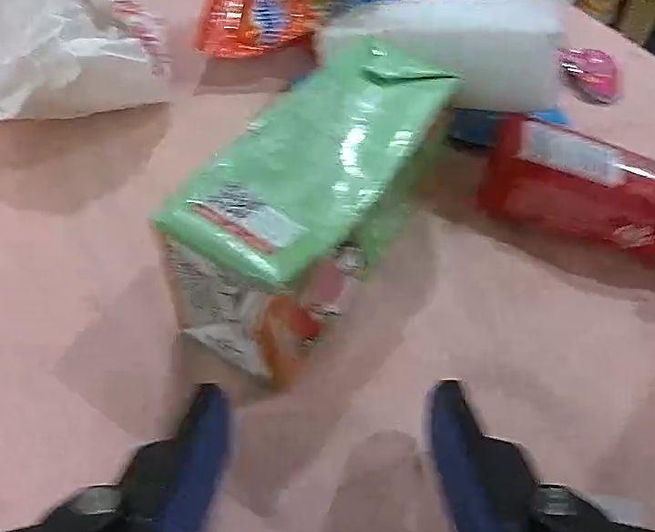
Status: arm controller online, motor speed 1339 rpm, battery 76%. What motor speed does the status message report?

The reported motor speed is 1339 rpm.

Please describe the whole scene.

A two-fingered gripper is above a pale pink surface with several packaged items on it. A green package sits in front of the gripper, with a white bag, an orange wrapper, a white block-like item and a red package around it. The image is a little blurry.

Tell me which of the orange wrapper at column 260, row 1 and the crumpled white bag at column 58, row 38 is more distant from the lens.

The orange wrapper.

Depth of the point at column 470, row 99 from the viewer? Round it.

6 in.

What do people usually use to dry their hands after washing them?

A towel.

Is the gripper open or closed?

It is open.

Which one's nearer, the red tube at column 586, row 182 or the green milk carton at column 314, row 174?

The green milk carton.

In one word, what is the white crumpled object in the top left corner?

Bag

